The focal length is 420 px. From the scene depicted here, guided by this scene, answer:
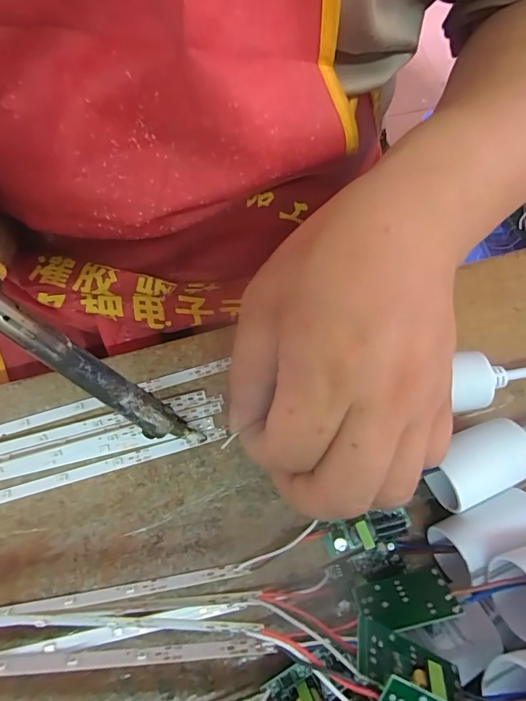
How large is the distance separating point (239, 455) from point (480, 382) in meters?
0.119

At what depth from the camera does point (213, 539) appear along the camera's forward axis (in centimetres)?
19.1

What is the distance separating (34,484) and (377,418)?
15.7 cm

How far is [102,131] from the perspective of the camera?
180mm

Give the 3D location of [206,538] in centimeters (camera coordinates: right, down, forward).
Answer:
(-2.5, 8.5, 19.0)

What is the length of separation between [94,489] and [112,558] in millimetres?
31

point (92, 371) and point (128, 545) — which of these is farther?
point (128, 545)

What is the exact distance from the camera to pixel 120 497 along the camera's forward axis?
195mm

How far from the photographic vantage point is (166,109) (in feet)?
0.575

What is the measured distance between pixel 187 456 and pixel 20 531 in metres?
0.080

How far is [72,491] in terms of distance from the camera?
0.194 meters

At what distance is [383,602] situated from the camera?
161 millimetres

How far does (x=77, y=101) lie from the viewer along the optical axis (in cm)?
17.3

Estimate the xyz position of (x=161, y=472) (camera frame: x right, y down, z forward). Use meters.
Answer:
(-0.048, 0.058, 0.199)

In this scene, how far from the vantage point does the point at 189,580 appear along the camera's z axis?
182mm

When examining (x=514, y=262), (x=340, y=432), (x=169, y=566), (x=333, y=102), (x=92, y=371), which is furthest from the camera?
(x=514, y=262)

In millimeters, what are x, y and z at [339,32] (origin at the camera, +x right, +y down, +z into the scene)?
(35, -146, 193)

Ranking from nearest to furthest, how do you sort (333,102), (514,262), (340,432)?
(340,432) < (333,102) < (514,262)

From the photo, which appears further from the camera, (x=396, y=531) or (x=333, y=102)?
(x=333, y=102)

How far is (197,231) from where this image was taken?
25.2 cm

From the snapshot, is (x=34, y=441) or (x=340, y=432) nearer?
(x=340, y=432)

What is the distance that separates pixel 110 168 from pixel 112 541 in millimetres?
167

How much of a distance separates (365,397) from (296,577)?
100 mm
